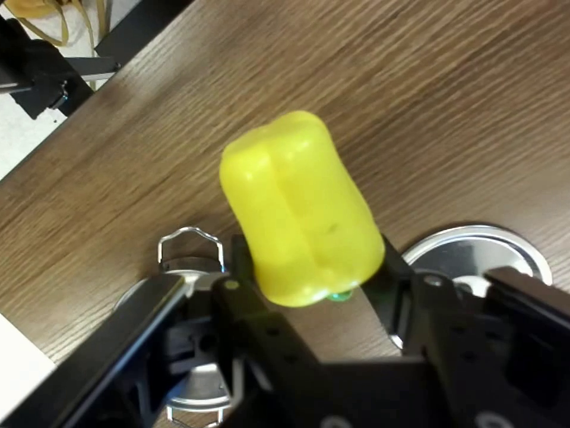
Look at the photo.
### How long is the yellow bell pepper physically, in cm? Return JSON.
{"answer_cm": 6.5}

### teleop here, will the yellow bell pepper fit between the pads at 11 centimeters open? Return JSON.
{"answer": true}

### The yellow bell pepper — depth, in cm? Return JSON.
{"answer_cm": 14.9}

